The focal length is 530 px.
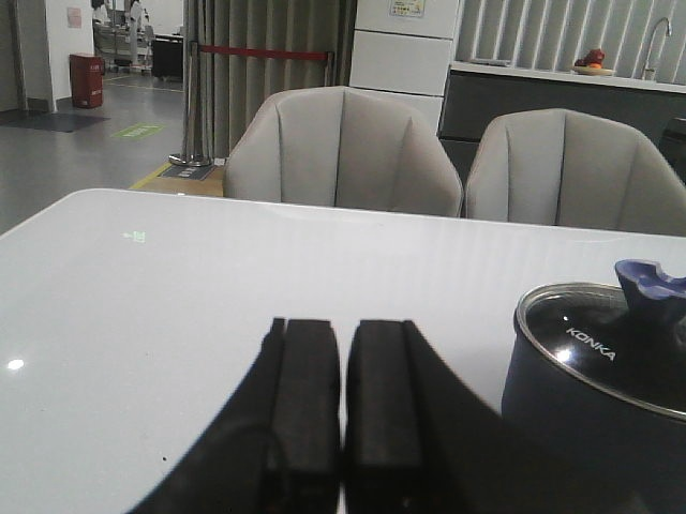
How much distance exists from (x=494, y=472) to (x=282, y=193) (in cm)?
100.3

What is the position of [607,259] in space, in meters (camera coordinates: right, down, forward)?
(0.377, 0.035, 0.762)

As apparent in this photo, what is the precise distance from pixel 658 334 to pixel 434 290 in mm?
288

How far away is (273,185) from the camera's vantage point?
103.1 centimetres

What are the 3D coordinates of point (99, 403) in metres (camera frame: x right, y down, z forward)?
(-0.175, 0.120, 0.382)

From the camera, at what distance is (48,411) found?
1.210 ft

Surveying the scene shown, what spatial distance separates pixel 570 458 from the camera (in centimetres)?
33.1

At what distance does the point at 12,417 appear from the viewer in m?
0.361

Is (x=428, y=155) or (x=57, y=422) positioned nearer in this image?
(x=57, y=422)

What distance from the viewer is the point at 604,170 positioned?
110.5 centimetres

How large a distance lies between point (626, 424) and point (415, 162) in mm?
792

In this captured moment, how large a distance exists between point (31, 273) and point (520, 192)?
896 millimetres

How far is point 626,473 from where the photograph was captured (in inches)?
12.29

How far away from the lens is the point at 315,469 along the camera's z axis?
7.4 cm

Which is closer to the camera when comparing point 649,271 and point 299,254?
point 649,271

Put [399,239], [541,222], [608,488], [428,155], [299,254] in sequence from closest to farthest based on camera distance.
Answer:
1. [608,488]
2. [299,254]
3. [399,239]
4. [428,155]
5. [541,222]

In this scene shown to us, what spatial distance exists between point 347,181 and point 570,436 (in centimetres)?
81.5

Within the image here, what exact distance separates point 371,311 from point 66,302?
0.296m

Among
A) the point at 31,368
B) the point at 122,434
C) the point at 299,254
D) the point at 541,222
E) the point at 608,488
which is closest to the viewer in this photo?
the point at 608,488

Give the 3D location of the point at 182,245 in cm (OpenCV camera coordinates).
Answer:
(-20.0, 1.3, 66.1)

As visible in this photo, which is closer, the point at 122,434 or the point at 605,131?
the point at 122,434

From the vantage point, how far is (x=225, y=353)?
454 mm

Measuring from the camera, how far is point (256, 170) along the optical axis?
992 mm
